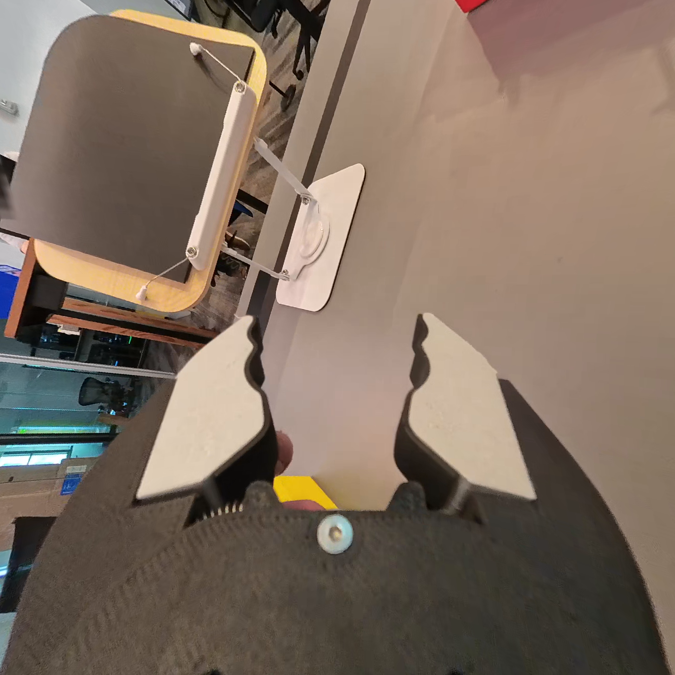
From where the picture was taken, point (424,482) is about 6.9cm away.
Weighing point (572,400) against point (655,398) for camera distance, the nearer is point (655,398).
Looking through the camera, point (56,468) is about 292.5cm away.
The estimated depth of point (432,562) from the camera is 4.6cm.
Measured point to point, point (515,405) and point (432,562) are 5.0cm apart.
